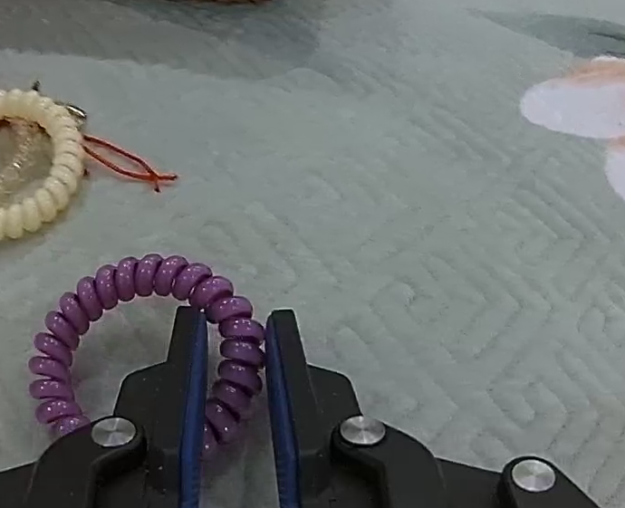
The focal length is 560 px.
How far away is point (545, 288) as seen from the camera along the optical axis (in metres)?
0.161

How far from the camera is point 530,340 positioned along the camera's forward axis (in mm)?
150

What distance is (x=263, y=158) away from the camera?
18.3cm

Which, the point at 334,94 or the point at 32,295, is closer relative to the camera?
the point at 32,295

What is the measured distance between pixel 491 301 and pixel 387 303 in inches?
1.25

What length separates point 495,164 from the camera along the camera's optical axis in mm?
195

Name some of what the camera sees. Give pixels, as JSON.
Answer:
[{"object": "purple spiral hair tie", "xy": [146, 350]}]

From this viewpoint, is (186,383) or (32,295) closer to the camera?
(186,383)

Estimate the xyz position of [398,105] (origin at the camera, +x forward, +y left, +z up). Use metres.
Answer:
(0.211, -0.034, 0.057)

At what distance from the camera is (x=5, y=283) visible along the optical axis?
0.141m

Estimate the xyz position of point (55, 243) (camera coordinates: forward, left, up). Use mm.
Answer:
(152, 75, 2)

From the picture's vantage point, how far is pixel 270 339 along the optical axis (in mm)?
113

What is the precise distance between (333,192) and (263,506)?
100mm

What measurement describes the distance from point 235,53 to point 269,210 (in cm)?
9.1

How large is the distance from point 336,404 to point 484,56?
207mm

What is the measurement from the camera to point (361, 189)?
179 mm

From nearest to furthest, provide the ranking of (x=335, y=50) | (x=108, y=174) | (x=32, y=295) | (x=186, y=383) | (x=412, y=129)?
(x=186, y=383) → (x=32, y=295) → (x=108, y=174) → (x=412, y=129) → (x=335, y=50)

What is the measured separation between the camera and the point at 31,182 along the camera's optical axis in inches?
6.51
